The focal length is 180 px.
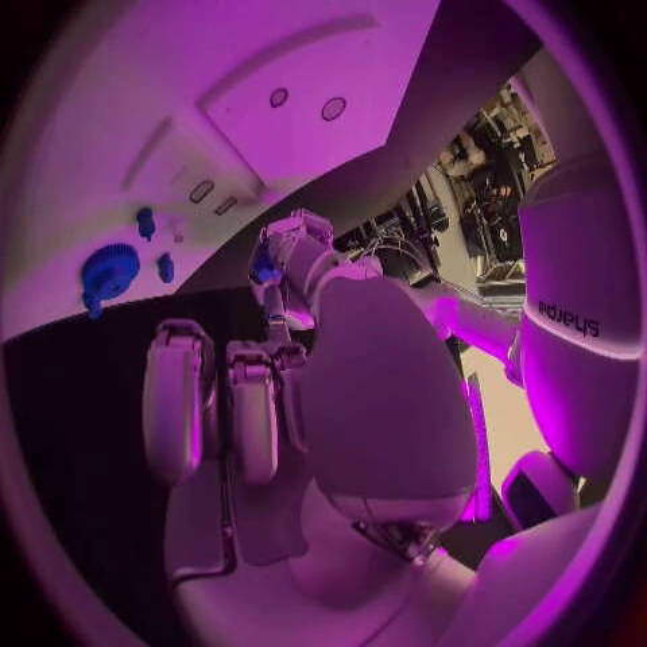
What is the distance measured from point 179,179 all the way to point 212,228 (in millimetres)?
100

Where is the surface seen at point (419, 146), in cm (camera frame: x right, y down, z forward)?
(16.8, -23.5, 21.7)

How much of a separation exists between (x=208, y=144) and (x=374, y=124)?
0.161 metres

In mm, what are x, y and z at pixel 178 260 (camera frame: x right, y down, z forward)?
(-185, -66, 193)

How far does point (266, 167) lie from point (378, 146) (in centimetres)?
15.6

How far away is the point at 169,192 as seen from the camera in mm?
91

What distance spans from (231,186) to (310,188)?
128 mm

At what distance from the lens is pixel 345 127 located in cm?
13.2

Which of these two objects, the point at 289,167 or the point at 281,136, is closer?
the point at 281,136

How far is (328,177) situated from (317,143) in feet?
0.291

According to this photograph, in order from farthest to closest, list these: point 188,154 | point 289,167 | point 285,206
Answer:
point 285,206
point 289,167
point 188,154

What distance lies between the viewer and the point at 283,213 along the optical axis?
26.4 centimetres

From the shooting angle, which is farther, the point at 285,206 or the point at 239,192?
the point at 285,206

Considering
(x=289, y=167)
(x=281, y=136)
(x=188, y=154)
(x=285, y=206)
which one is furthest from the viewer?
(x=285, y=206)

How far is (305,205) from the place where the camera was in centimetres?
27.5

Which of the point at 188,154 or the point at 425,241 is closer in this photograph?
the point at 188,154

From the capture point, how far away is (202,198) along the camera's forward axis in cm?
12.3

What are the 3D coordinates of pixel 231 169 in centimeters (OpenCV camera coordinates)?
(-7.1, -10.1, 11.7)

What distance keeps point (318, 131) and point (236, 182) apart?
3.21 inches

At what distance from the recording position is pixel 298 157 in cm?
14.9

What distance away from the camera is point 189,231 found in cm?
15.8

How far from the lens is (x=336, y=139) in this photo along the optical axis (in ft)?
0.479

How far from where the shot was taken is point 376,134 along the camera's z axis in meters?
0.161
